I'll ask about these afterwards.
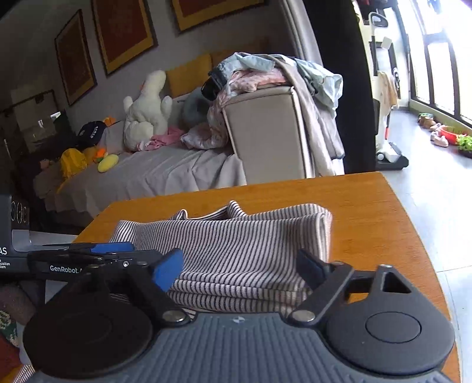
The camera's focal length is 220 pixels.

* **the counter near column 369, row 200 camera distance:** 25.7 centimeters.
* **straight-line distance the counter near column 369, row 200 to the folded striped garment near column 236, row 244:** 19.4 centimeters.
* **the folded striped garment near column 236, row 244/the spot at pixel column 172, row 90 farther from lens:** The spot at pixel column 172, row 90.
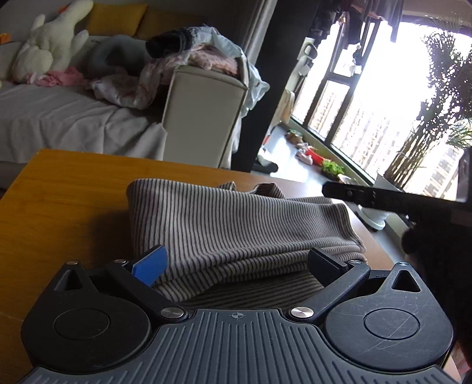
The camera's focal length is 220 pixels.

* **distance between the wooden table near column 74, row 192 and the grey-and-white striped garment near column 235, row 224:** 20.2 centimeters.
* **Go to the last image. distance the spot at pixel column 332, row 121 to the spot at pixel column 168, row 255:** 316.7 centimeters.
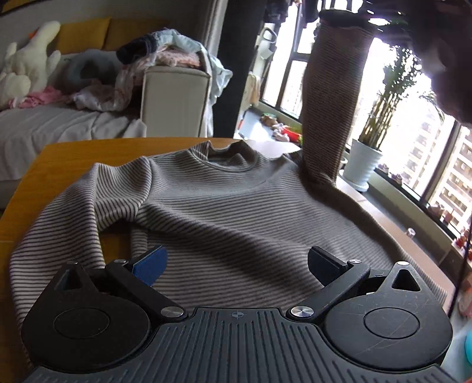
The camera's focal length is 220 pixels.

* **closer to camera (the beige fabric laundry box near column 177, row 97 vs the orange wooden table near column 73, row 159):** The orange wooden table.
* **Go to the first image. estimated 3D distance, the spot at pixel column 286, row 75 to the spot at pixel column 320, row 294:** 76.6 centimeters.
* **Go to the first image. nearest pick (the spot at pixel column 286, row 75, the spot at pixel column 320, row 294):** The spot at pixel column 320, row 294.
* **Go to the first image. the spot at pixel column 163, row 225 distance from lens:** 22.3 centimeters.
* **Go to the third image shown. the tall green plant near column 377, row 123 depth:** 152.4 centimeters.
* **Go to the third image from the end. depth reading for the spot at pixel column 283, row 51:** 118.7 centimeters.
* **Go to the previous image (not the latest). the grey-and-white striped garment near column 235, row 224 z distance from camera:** 16.8 centimeters.
